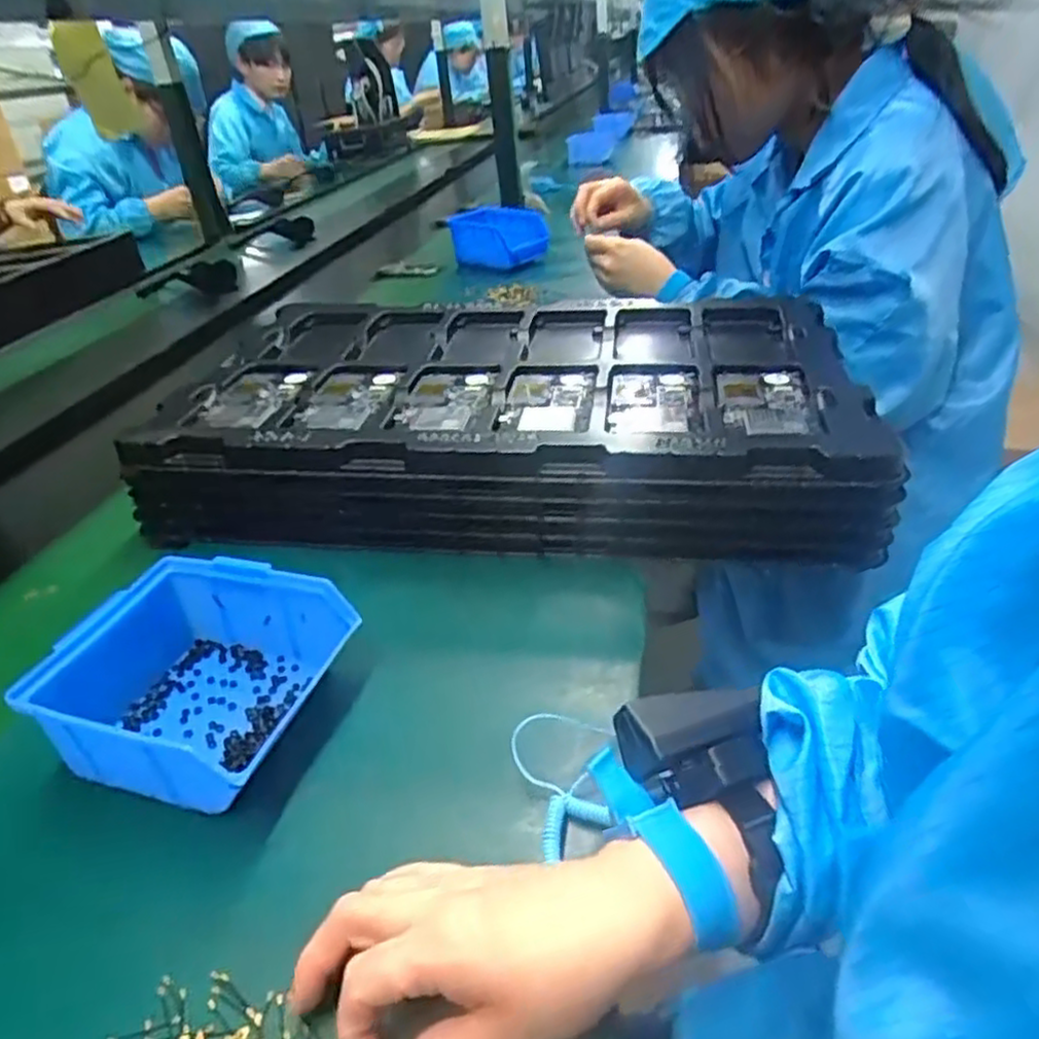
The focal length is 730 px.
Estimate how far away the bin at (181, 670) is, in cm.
41.1
